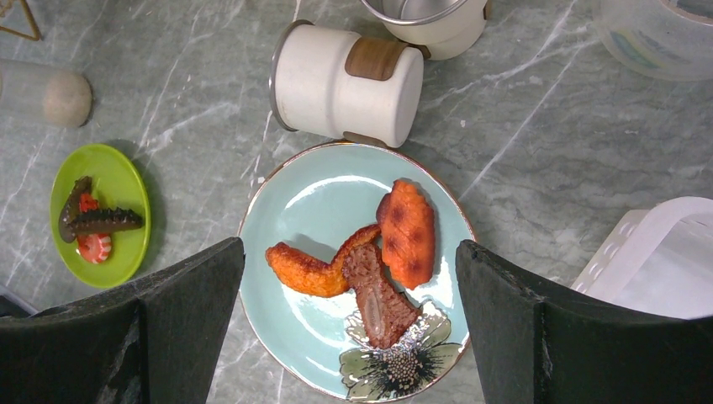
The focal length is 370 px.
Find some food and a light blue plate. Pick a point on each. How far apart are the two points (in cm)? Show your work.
Food: pixel (404, 212), depth ≈ 25.3 cm
Light blue plate: pixel (315, 201), depth ≈ 29.6 cm
Difference in the image plane ≈ 6.8 cm
Depth difference = 29.6 - 25.3 = 4.3 cm
Distance = sqrt(difference in the image plane^2 + depth difference^2) = sqrt(6.8^2 + 4.3^2) = 8.0 cm
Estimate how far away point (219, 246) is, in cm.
13.0
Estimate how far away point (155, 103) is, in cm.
36.7
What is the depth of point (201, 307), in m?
0.11
